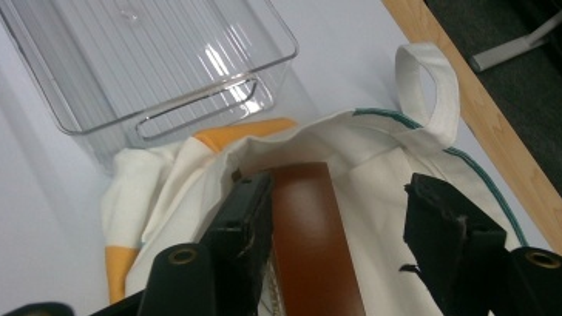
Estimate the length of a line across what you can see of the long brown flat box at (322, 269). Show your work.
Real span ~ 4.6 cm
Edge pixels: (279, 279), (351, 263)
Span in pixels = sqrt((351 - 279)**2 + (279 - 263)**2) = 74 px
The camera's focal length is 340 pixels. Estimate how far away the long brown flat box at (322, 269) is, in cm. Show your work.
Distance from the camera = focal length * real span / span in pixels = 340 * 4.6 / 74 = 21.1 cm
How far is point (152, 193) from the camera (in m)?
0.21
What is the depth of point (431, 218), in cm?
8.5
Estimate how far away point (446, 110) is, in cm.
19.5
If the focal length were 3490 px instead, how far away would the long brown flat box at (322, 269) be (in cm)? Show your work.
Distance from the camera = focal length * real span / span in pixels = 3490 * 4.6 / 74 = 216.9 cm
